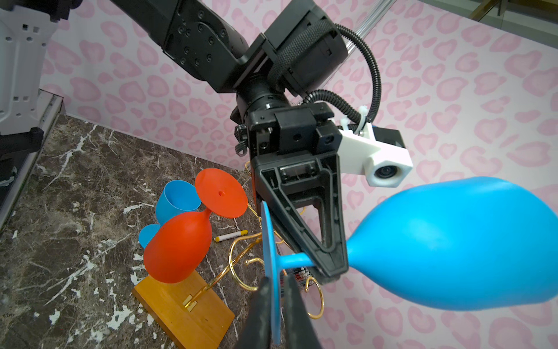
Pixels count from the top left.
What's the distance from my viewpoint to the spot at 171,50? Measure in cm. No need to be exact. Around 19 cm
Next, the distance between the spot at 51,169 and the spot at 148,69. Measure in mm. Around 368 mm
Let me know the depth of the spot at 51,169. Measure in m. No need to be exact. Around 0.45 m
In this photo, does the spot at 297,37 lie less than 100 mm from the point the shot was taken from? No
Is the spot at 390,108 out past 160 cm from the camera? No
